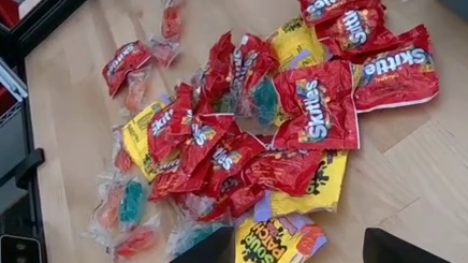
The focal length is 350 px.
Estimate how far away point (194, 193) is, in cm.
32.0
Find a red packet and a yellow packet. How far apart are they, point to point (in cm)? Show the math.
Red packet: at (399, 79), depth ~ 28.5 cm
Yellow packet: at (280, 240), depth ~ 27.6 cm
Gap across the image ~ 16.3 cm
Depth gap = 28.5 - 27.6 = 0.9 cm
Total distance = sqrt(gap across the image**2 + depth gap**2) = sqrt(16.3**2 + 0.9**2) = 16.3 cm
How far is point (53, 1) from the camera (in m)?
0.616
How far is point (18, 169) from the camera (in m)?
0.489
